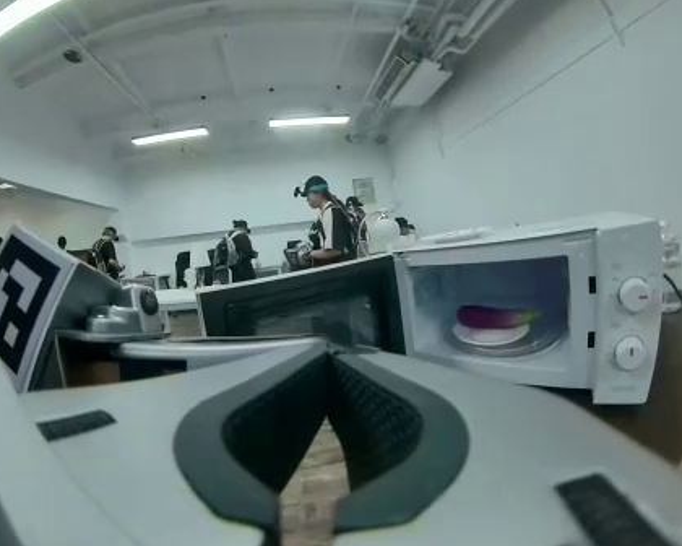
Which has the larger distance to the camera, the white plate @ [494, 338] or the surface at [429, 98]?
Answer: the surface at [429, 98]
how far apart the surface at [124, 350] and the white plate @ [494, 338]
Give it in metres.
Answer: 0.514 metres
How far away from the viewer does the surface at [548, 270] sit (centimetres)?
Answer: 47.3 centimetres
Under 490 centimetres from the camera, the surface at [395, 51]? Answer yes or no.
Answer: yes
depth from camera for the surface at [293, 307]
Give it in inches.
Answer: 14.3 inches
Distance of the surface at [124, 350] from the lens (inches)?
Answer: 3.5 inches
